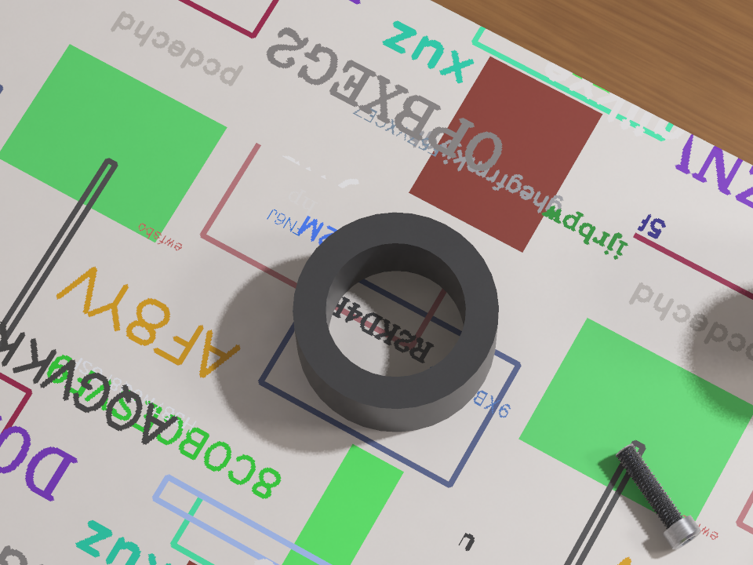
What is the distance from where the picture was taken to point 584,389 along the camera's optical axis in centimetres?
147.7

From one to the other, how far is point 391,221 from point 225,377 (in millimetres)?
129

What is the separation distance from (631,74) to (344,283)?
40.59 inches

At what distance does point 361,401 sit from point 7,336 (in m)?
0.212

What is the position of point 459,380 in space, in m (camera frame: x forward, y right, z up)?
(1.430, 0.044, -0.053)

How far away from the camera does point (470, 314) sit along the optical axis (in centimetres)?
144.2

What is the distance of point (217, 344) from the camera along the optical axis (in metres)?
1.488

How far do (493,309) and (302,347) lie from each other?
106mm

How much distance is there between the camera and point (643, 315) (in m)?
1.490

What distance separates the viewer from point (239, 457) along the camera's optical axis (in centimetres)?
146.8

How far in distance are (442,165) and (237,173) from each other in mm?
118

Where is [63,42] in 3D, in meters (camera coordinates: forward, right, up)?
(1.547, -0.182, 0.139)

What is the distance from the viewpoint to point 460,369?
56.38 inches

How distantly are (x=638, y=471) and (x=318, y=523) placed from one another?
177mm

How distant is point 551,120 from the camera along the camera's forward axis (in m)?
1.528

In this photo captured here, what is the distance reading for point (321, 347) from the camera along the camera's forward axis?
1.437 m

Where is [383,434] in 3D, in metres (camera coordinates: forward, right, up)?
(1.471, 0.004, -0.084)

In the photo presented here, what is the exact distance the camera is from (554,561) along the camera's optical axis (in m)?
1.447
